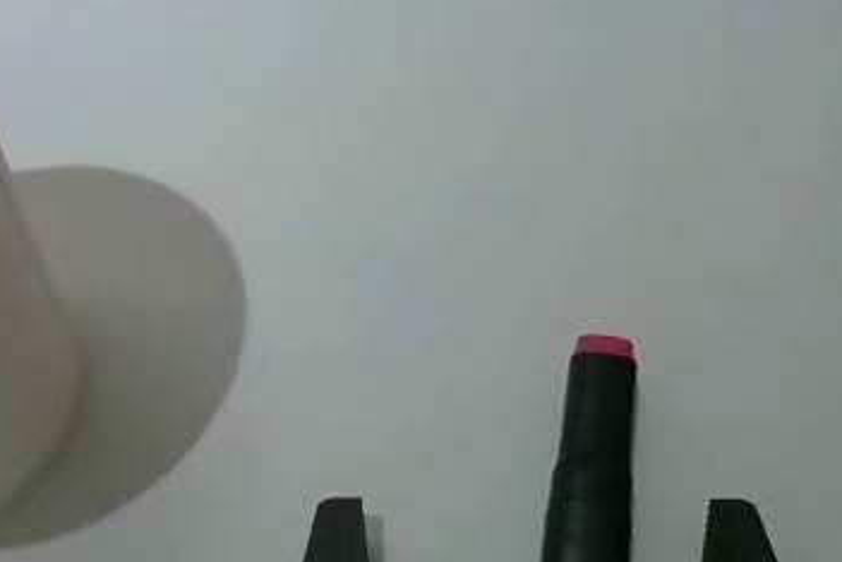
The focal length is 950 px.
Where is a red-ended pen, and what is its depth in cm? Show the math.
Position in the image: (586, 534)
Endpoints: (544, 528), (630, 537)
Apparent size = sqrt((630 - 544)**2 + (537 - 528)**2) = 86 px
True size ~ 1.5 cm
Depth = focal length * true size / apparent size = 950 * 1.5 / 86 = 16.6 cm
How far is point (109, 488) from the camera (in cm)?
17.6
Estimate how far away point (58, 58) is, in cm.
23.4
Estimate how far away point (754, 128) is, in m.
0.23
